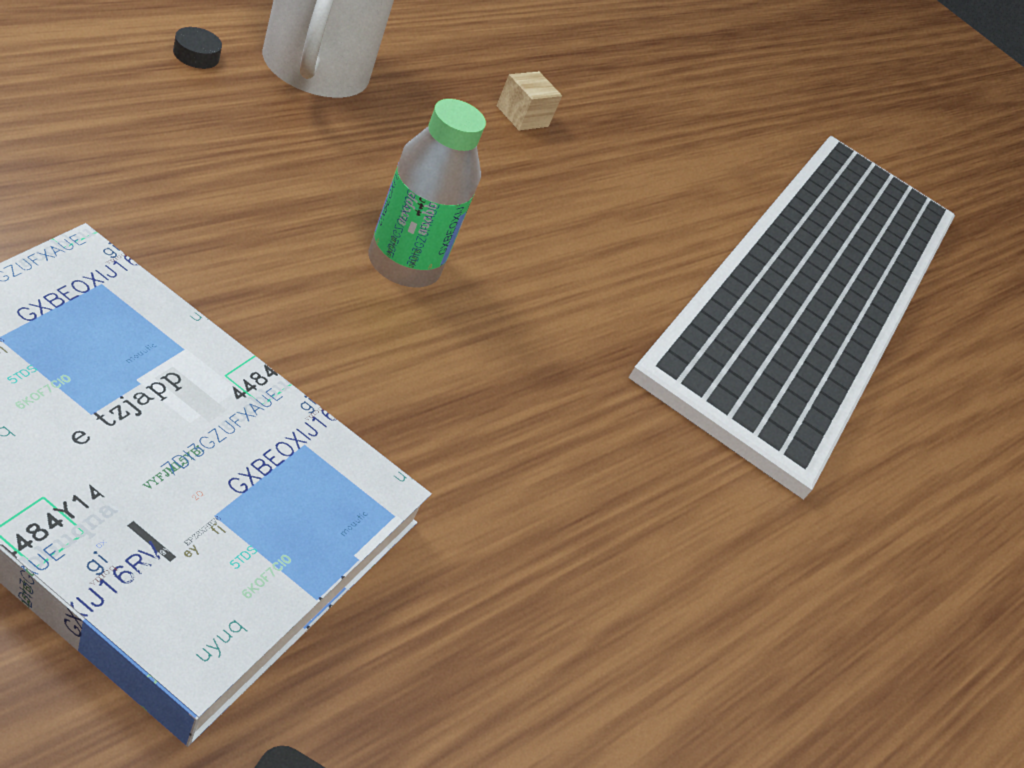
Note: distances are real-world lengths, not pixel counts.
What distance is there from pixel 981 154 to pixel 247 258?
31.67 inches

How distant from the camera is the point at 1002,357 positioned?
2.888ft

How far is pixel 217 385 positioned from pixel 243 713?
0.163 metres

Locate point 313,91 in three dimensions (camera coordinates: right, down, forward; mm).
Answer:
(-140, -207, 792)

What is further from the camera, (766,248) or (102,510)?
(766,248)

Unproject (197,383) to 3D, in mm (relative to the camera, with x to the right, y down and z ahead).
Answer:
(-154, 0, 548)

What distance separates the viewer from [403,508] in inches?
21.29

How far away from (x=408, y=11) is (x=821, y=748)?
652 mm

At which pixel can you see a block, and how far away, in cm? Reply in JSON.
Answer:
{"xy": [528, 100], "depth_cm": 83.8}

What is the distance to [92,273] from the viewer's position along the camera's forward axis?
573 millimetres

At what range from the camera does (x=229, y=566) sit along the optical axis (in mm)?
486

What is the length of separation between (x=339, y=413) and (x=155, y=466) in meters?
0.119

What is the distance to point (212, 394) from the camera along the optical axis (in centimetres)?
54.7

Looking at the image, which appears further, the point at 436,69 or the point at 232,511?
the point at 436,69

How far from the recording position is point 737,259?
0.815 m

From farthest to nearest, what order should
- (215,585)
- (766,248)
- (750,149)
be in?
(750,149) → (766,248) → (215,585)

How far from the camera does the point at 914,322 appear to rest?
0.870m

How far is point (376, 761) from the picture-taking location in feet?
1.567

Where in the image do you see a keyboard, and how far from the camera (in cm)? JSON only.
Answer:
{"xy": [799, 315], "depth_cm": 79.5}
